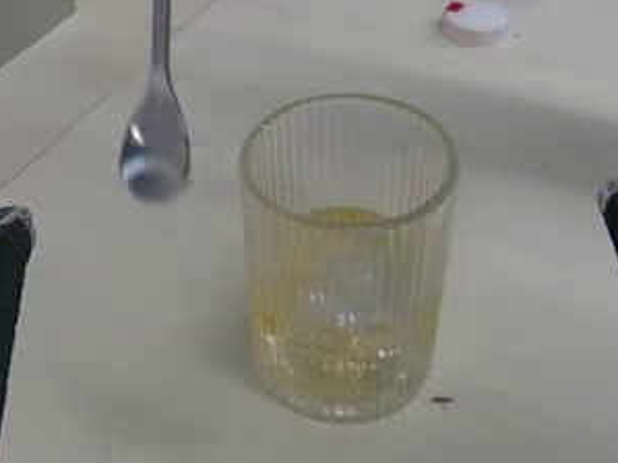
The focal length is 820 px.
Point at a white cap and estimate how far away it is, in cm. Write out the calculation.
Location: (472, 23)
Edges: (441, 23), (511, 23)
Span in pixels = 511 − 441 = 70 px
Real span ≈ 4.0 cm
Depth = focal length × real span / span in pixels = 820 × 4.0 / 70 = 46.9 cm
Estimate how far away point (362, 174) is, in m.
0.291
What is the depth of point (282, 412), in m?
0.287
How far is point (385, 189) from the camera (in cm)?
28.9
